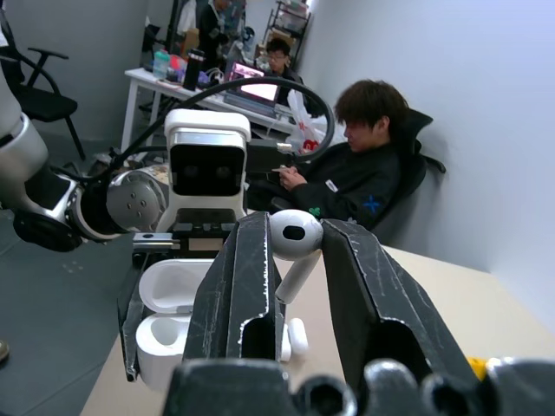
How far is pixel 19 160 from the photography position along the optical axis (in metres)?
0.291

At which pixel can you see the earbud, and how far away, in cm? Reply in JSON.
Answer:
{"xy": [294, 238], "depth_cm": 10.0}

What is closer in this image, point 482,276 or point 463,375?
point 463,375

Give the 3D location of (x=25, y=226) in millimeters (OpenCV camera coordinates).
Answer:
(-233, 19, 321)

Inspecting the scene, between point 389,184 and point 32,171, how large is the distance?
958 millimetres

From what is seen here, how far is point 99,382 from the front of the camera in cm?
30.3

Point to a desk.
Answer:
(173, 89)

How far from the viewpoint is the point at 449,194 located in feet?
3.563

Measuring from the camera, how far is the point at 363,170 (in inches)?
43.53

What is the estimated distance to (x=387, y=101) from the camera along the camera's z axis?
1.097 meters

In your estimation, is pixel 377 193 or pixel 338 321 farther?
pixel 377 193

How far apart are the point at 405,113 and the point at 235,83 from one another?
3.383 feet

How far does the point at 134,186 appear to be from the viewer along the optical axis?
285 millimetres

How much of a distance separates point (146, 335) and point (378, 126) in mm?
1108

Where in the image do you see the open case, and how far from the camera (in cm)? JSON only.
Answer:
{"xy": [173, 317], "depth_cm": 13.1}

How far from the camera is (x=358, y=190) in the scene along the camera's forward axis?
104.9cm

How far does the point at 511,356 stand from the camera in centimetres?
53.7

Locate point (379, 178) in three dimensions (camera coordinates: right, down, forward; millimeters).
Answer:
(329, -89, 1070)

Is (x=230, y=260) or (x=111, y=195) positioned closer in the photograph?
(x=230, y=260)

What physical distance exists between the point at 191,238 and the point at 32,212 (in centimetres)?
22.4
